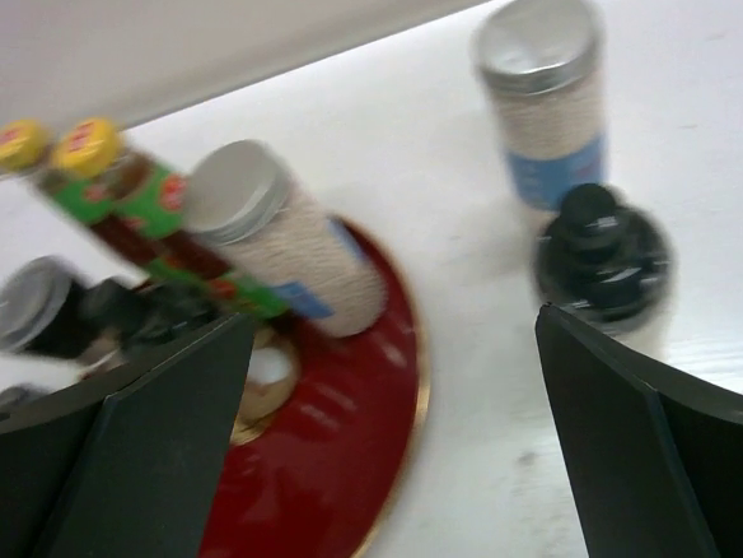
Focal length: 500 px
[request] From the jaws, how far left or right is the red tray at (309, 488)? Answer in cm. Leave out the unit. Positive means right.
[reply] -5.8
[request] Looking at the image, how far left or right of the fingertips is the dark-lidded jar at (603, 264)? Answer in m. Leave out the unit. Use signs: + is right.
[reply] 0.082
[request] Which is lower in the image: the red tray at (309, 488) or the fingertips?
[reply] The red tray at (309, 488).
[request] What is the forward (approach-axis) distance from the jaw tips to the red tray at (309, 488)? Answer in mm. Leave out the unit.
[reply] 10
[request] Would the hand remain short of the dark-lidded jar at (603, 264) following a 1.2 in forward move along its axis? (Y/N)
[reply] Y.
